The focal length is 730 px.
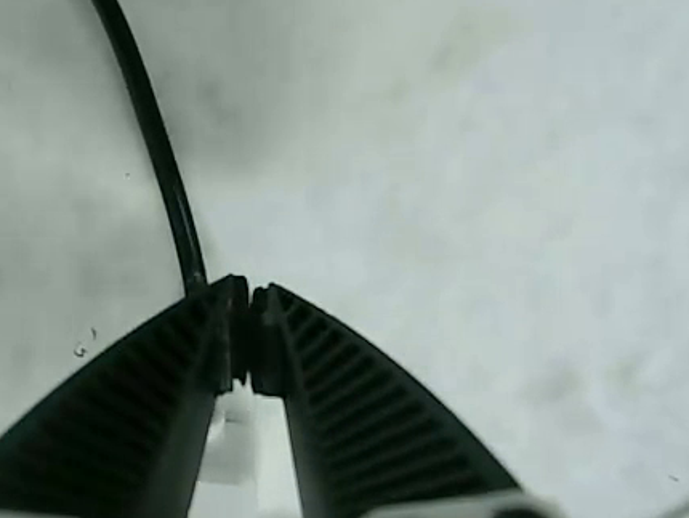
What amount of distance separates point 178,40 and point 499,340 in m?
0.097

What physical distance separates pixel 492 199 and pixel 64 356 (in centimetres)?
10.3

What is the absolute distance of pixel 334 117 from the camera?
0.143 meters

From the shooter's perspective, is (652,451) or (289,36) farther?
(652,451)

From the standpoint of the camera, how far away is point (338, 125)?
0.143 meters

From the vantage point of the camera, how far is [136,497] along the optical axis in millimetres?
86

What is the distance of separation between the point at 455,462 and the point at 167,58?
0.089m

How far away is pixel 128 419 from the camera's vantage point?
97 millimetres

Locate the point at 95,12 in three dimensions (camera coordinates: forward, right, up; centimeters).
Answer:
(12.9, -4.6, 4.6)

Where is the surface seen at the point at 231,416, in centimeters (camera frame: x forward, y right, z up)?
(17.6, -2.7, -3.8)

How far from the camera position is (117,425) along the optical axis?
9.6 centimetres

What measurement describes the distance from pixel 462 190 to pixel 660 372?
0.068 metres

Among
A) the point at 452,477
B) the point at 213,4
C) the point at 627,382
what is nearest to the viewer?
the point at 452,477

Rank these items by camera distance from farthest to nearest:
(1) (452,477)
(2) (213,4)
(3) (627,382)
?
(3) (627,382) > (2) (213,4) > (1) (452,477)

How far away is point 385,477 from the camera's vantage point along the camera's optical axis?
88 millimetres

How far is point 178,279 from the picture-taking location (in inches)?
6.32

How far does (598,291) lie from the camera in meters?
0.165

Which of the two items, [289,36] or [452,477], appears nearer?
[452,477]

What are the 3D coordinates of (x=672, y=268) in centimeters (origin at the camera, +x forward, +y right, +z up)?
(16.4, 6.9, -0.2)

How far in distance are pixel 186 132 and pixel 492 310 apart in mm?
77

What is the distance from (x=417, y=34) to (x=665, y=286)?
0.079 meters

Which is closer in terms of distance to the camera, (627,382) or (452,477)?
(452,477)

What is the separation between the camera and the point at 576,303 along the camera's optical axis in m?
0.167
